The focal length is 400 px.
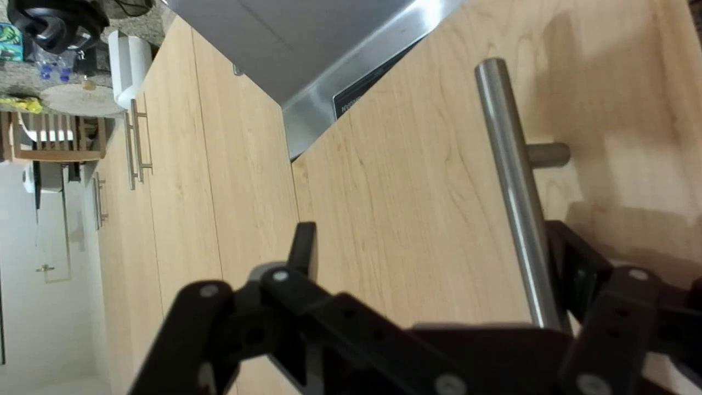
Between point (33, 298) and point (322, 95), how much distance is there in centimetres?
511.6

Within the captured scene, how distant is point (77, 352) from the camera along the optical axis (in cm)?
422.9

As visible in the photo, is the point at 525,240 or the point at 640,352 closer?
the point at 640,352

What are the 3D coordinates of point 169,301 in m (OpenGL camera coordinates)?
(-0.408, -0.230, -0.895)

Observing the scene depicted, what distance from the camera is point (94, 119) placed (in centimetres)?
292.4

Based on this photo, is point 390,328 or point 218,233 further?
point 218,233

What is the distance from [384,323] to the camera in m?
0.089

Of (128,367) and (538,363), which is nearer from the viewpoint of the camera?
(538,363)

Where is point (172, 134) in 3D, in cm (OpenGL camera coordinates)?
(-37.1, 13.0, -82.4)

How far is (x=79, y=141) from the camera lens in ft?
9.291

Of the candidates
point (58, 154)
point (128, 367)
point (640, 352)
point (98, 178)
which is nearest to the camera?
point (640, 352)

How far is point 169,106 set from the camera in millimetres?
837

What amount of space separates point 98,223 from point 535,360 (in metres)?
1.829

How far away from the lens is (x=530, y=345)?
0.298 ft

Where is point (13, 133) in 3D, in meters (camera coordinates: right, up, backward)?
(-2.150, 0.409, -2.550)

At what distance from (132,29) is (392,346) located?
2.059 meters

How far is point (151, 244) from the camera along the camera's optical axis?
1008 mm

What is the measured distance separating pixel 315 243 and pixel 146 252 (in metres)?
1.062

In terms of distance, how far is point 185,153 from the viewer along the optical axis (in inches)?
30.24

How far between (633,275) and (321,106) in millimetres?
345

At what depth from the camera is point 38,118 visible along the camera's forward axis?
2664 mm

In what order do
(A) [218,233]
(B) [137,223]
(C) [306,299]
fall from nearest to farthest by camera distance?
(C) [306,299], (A) [218,233], (B) [137,223]

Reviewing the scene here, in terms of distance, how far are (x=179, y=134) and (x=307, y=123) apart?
462mm
